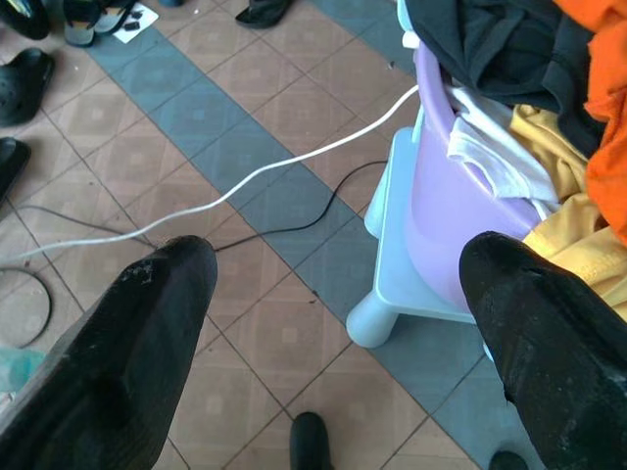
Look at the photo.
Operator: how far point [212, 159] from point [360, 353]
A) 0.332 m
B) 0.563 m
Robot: B) 0.563 m
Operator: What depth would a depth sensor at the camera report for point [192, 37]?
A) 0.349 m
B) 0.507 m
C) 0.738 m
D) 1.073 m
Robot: D) 1.073 m
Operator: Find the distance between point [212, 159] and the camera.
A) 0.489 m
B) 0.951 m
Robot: B) 0.951 m
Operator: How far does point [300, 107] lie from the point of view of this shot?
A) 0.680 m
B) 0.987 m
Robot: B) 0.987 m
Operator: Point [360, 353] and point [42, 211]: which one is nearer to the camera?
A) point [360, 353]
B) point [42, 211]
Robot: A) point [360, 353]
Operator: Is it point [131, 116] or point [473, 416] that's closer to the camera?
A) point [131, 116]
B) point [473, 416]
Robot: B) point [473, 416]
